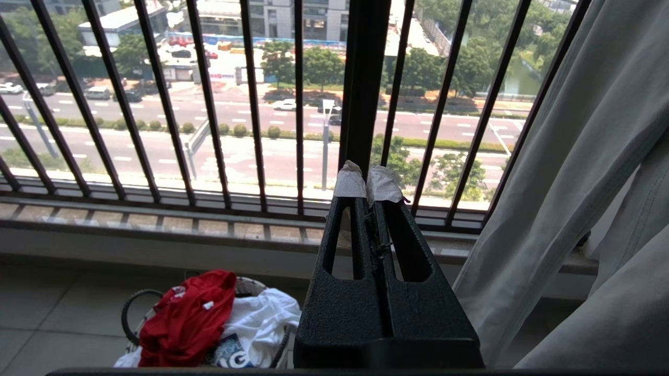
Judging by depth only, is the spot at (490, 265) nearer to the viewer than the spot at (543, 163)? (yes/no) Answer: No
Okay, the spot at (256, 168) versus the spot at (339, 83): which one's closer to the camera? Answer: The closer one is the spot at (339, 83).
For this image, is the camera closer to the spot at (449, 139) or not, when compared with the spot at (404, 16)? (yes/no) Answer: No
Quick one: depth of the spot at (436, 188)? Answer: 44.0 in, roughly.
